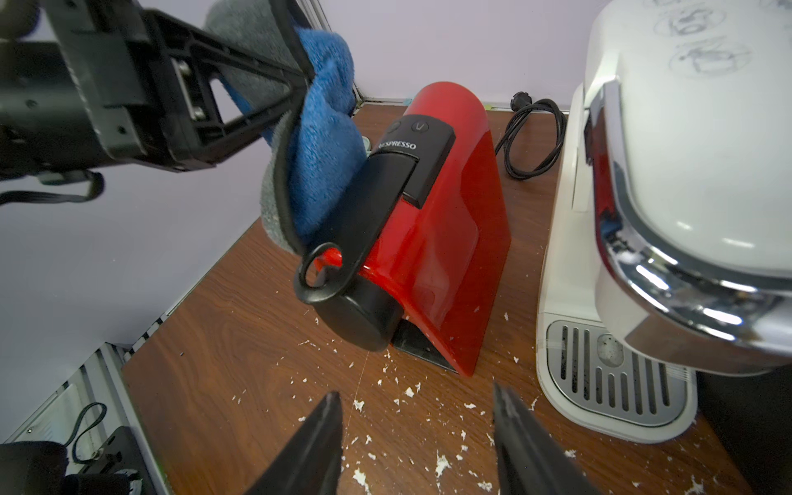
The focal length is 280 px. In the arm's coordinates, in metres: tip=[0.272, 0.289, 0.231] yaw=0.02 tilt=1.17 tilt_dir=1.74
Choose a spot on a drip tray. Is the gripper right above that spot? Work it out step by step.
Drip tray: pixel (633, 389)
Where the gripper would land: (485, 461)
Error right in the image ≈ 0.129 m
Error up in the image ≈ 0.041 m
Image right, in the arm's axes = (cos(yaw), sin(yaw)) = (cos(0.02), sin(0.02)) = (1.000, 0.020)
Image up, in the arm's axes = (-sin(yaw), cos(yaw)) = (-0.020, 1.000)
Move = error right × image right + error up × image up = 0.129 × (1.000, 0.020) + 0.041 × (-0.020, 1.000) = (0.128, 0.044) m
New position = tip + move = (0.272, 0.289) + (0.128, 0.044) = (0.400, 0.333) m
Distance to move = √(0.128² + 0.044²) = 0.135 m
Lined up (within 0.02 m)? 0.135 ≥ 0.02, so no
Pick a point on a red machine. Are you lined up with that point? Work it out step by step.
Red machine: pixel (408, 250)
Where the gripper would land: (485, 461)
Error right in the image ≈ -0.009 m
Error up in the image ≈ 0.085 m
Image right, in the arm's axes = (cos(yaw), sin(yaw)) = (cos(0.02), sin(0.02)) = (1.000, 0.020)
Image up, in the arm's axes = (-sin(yaw), cos(yaw)) = (-0.020, 1.000)
Move = error right × image right + error up × image up = -0.009 × (1.000, 0.020) + 0.085 × (-0.020, 1.000) = (-0.011, 0.085) m
New position = tip + move = (0.272, 0.289) + (-0.011, 0.085) = (0.261, 0.374) m
Distance to move = √((-0.011)² + 0.085²) = 0.086 m
Lined up (within 0.02 m)? 0.086 ≥ 0.02, so no
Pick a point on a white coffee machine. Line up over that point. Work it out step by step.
White coffee machine: pixel (666, 296)
Where the gripper would land: (485, 461)
Error right in the image ≈ 0.086 m
Error up in the image ≈ 0.024 m
Image right, in the arm's axes = (cos(yaw), sin(yaw)) = (cos(0.02), sin(0.02)) = (1.000, 0.020)
Image up, in the arm's axes = (-sin(yaw), cos(yaw)) = (-0.020, 1.000)
Move = error right × image right + error up × image up = 0.086 × (1.000, 0.020) + 0.024 × (-0.020, 1.000) = (0.086, 0.026) m
New position = tip + move = (0.272, 0.289) + (0.086, 0.026) = (0.358, 0.315) m
Distance to move = √(0.086² + 0.026²) = 0.090 m
Already lined up (within 0.02 m)? 0.090 ≥ 0.02, so no
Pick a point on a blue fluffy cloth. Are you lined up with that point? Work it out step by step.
Blue fluffy cloth: pixel (326, 145)
Where the gripper would land: (485, 461)
Error right in the image ≈ -0.047 m
Error up in the image ≈ 0.136 m
Image right, in the arm's axes = (cos(yaw), sin(yaw)) = (cos(0.02), sin(0.02)) = (1.000, 0.020)
Image up, in the arm's axes = (-sin(yaw), cos(yaw)) = (-0.020, 1.000)
Move = error right × image right + error up × image up = -0.047 × (1.000, 0.020) + 0.136 × (-0.020, 1.000) = (-0.050, 0.135) m
New position = tip + move = (0.272, 0.289) + (-0.050, 0.135) = (0.222, 0.424) m
Distance to move = √((-0.050)² + 0.135²) = 0.144 m
Lined up (within 0.02 m)? 0.144 ≥ 0.02, so no
